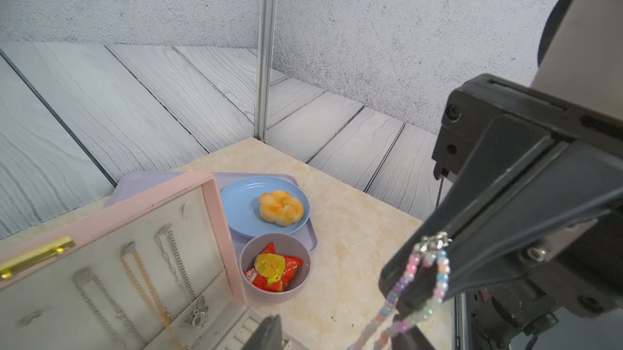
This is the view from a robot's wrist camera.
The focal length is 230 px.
* **fingertip-to-jewelry box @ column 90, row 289 lateral offset:** left by 153 millimeters
* **the jewelry box approach depth from the jaw tips:** 43 millimeters
